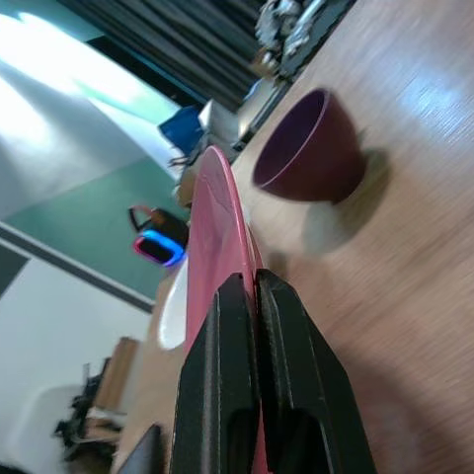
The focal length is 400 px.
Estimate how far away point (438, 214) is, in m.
0.229
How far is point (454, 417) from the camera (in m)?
0.159
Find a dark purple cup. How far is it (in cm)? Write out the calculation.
Location: (310, 160)
Edges: (287, 198), (346, 114)
Size in pixels = √((346 - 287)² + (198 - 114)²) = 103 px
True size ≈ 7.8 cm
Depth = focal length · true size / size in pixels = 400 · 7.8 / 103 = 30.3 cm
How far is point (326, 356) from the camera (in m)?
0.074
